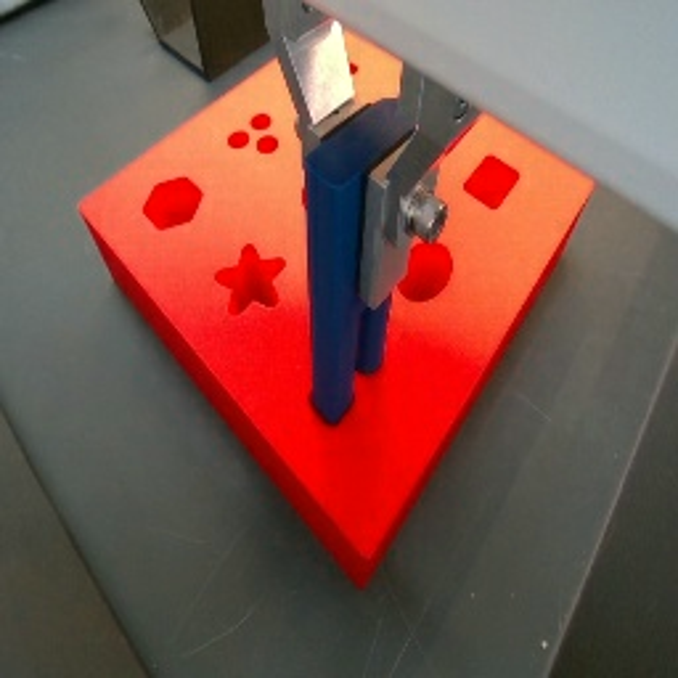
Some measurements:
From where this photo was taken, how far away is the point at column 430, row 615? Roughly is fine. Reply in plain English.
Measured from the camera, the point at column 430, row 615 is 20 cm away.
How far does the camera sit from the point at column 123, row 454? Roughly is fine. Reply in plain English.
The camera sees the point at column 123, row 454 at a depth of 23 cm.
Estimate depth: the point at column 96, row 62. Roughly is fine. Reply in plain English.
Measured from the camera, the point at column 96, row 62 is 41 cm away.
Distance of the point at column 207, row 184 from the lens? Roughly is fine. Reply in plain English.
From the look of it, the point at column 207, row 184 is 26 cm from the camera.
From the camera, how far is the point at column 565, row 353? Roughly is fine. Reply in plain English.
Along the camera's viewing axis, the point at column 565, row 353 is 26 cm out.
